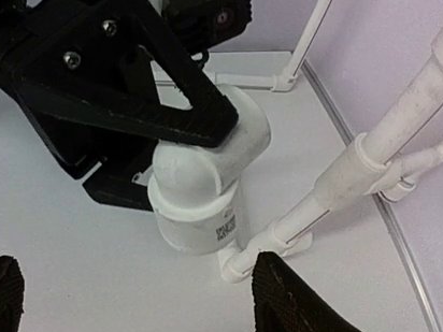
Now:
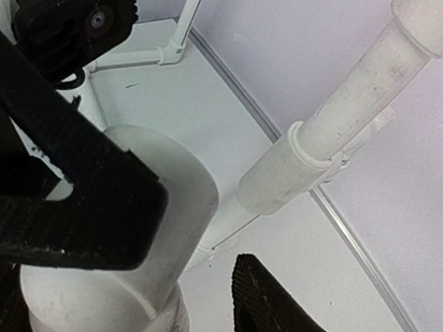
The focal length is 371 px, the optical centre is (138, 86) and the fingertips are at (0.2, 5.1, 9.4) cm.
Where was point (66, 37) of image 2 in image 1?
[199, 26]
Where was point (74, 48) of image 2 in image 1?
[203, 35]
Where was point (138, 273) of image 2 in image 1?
[216, 155]
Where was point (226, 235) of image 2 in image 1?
[300, 229]
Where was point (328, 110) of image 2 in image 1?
[384, 122]
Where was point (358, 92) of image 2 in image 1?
[405, 108]
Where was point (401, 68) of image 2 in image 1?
[435, 90]
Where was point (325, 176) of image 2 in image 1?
[384, 184]
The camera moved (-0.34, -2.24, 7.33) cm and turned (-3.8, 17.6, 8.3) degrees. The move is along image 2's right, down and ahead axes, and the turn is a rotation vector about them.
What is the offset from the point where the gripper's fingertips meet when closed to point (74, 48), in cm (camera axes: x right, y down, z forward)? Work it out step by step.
In image 1: (203, 35)
Lens distortion: too large to triangulate
Depth: about 15.4 cm
Right of the camera = (x - centre x) * depth / focal length = (74 - 138) * 15.4 / 371 = -2.7 cm
Down from the camera = (y - centre y) * depth / focal length = (48 - 86) * 15.4 / 371 = -1.6 cm
Offset = (right, down, depth) - fingertips = (-2.7, -1.6, 15.4) - (0.2, 5.1, 9.4) = (-2.9, -6.7, 6.0) cm
Between the fingers? no
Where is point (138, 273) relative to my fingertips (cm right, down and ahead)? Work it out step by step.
In image 1: (216, 155)
Lens distortion: too large to triangulate
Depth: about 6.0 cm
Right of the camera: about 0.0 cm
Down from the camera: about 3.3 cm
Offset = (right, down, depth) - fingertips = (0.0, 3.3, 6.0) - (0.2, 5.1, 9.4) = (-0.2, -1.8, -3.4) cm
Between the fingers? no
